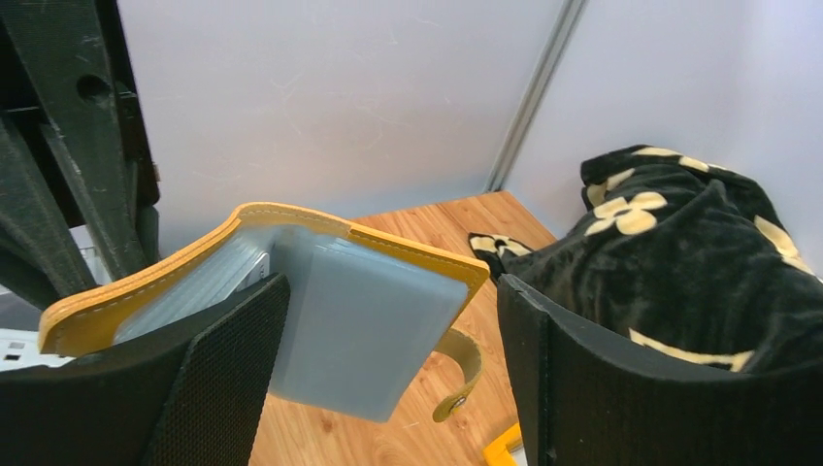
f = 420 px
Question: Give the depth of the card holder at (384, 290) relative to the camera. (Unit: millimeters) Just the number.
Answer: 148

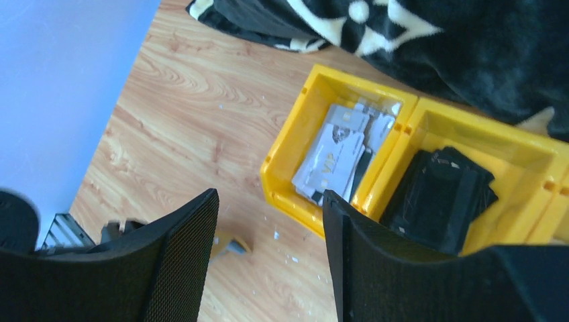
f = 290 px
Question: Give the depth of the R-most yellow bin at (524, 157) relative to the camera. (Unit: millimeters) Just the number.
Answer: 256

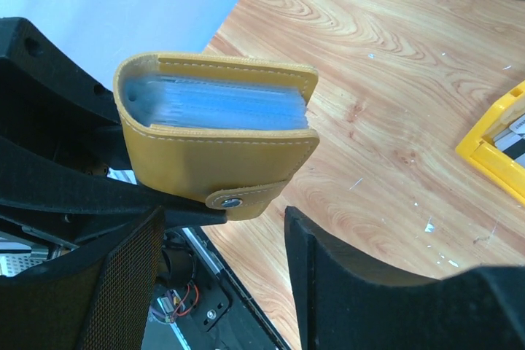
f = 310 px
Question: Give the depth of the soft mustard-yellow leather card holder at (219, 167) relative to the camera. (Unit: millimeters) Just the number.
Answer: 120

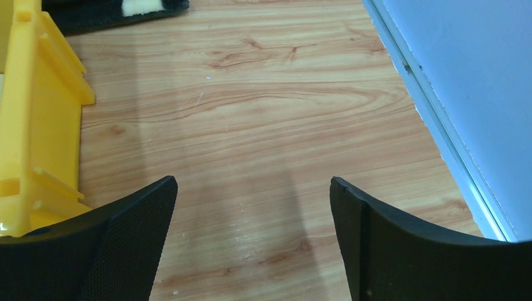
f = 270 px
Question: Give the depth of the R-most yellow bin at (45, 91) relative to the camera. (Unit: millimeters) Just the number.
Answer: 143

